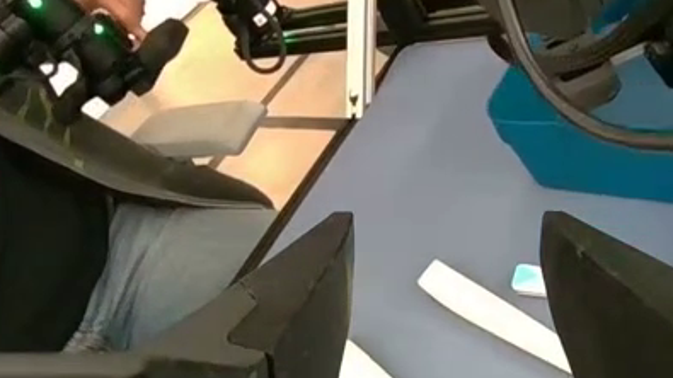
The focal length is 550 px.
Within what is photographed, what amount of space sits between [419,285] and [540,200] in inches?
3.71

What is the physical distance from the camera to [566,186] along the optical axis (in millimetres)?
329

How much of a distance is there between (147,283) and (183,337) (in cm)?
71.0

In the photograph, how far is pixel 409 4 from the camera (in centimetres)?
52.3

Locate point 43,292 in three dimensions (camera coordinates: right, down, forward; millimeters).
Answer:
(-325, 114, 675)

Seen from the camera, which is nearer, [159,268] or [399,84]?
[399,84]

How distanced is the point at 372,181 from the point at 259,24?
0.355 m

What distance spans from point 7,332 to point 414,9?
21.52 inches

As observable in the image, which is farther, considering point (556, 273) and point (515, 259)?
point (515, 259)

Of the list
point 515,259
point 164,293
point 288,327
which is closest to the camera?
point 288,327

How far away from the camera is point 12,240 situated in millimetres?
653

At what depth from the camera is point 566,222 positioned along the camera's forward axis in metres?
0.096

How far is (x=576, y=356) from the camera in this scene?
8.9 cm

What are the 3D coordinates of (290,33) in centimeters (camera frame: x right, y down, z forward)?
(-5.6, -19.7, 69.8)

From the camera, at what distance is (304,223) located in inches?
17.70

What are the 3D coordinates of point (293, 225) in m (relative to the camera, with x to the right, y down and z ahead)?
(-0.032, 0.028, 0.455)

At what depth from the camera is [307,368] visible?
0.241ft

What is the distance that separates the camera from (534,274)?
0.987 feet

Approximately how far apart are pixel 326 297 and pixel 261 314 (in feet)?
0.049

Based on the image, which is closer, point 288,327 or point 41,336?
point 288,327

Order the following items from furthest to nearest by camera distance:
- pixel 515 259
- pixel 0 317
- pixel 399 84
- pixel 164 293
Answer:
pixel 164 293 > pixel 0 317 > pixel 399 84 > pixel 515 259

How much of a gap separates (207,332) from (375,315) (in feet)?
0.958

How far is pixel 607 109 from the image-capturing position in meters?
0.360
